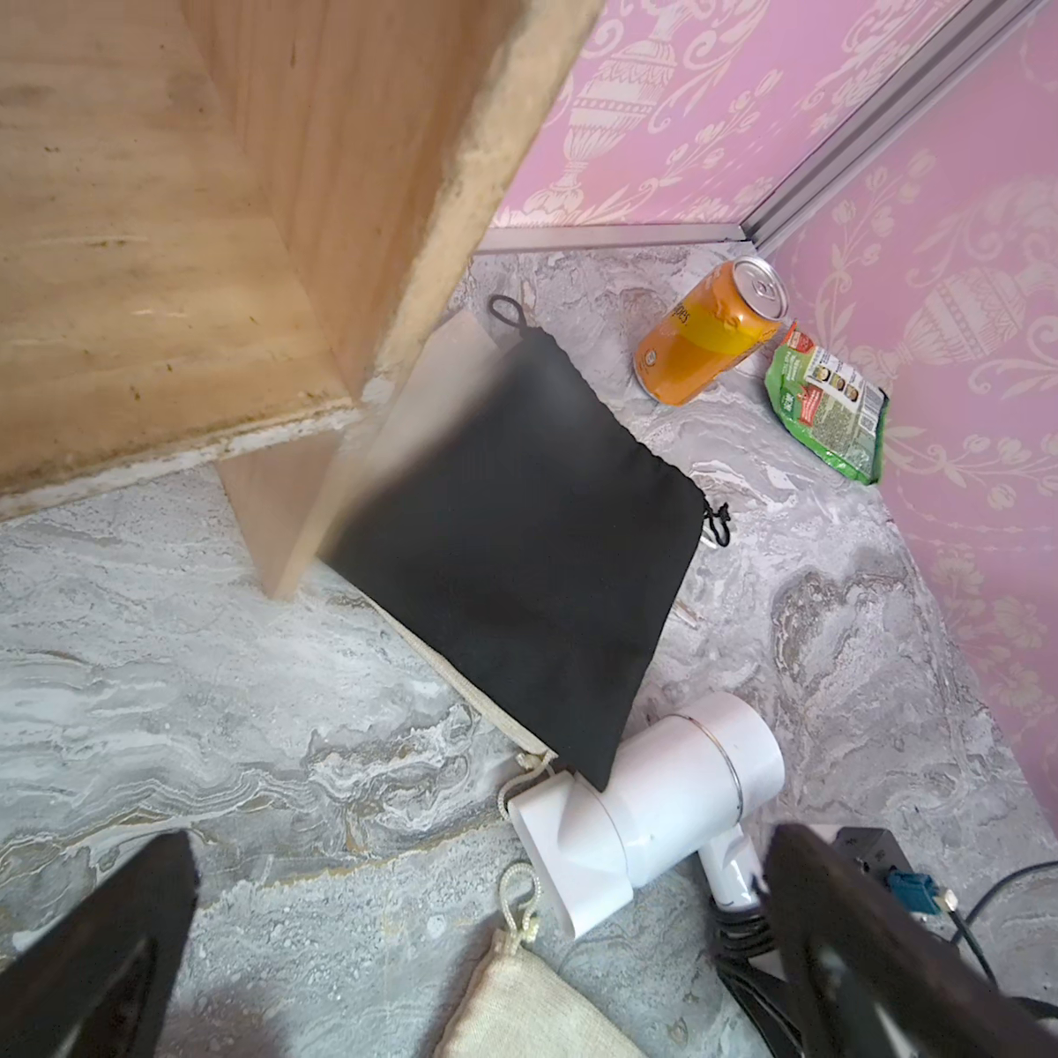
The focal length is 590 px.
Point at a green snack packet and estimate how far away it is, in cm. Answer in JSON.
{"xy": [828, 406], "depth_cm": 59.2}
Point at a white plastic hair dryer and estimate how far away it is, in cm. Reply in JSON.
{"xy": [698, 769], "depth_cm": 35.5}
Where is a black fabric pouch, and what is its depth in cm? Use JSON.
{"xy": [522, 548], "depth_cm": 39.3}
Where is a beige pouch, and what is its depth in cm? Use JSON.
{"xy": [522, 1011], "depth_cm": 30.6}
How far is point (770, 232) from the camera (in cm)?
69.7
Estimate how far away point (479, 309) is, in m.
0.468
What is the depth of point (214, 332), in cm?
14.2
